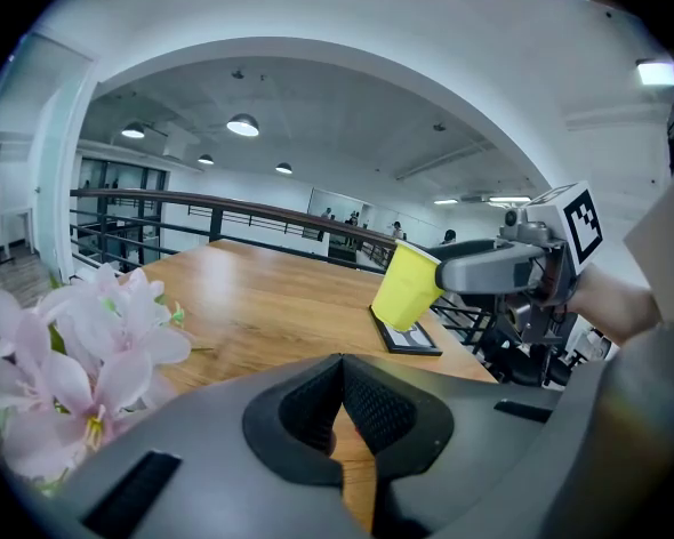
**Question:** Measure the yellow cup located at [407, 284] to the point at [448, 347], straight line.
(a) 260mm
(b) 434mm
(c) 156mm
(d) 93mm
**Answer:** b

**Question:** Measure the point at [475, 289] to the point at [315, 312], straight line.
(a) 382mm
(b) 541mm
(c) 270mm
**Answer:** a

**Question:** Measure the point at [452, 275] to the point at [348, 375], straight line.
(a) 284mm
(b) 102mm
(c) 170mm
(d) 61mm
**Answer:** b

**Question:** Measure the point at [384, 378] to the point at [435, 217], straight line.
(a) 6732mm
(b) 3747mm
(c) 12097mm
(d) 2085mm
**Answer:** a

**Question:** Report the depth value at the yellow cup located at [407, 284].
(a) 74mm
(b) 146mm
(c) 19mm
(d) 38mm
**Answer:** b

